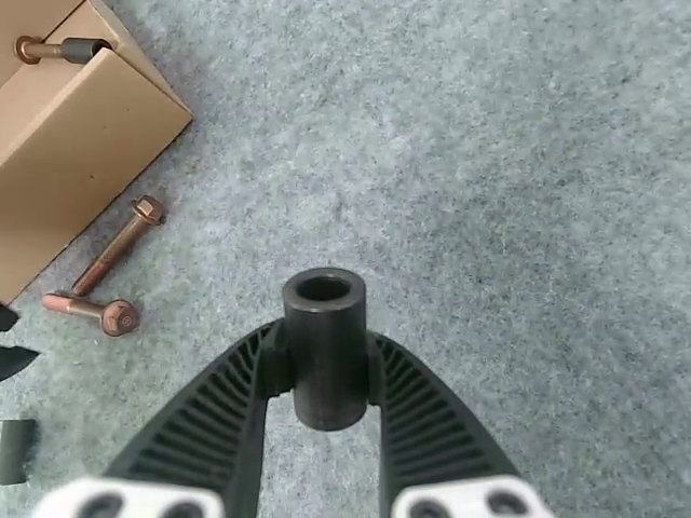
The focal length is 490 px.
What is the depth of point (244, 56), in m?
0.307
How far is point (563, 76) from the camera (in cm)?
23.1
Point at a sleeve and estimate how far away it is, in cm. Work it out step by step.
Pixel: (324, 336)
Endpoints: (291, 351), (368, 347)
Span in the image = √((368 − 291)² + (351 − 347)²) = 77 px
True span ≈ 1.9 cm
Distance = focal length × true span / span in the image = 490 × 1.9 / 77 = 12.1 cm
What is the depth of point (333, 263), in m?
0.245
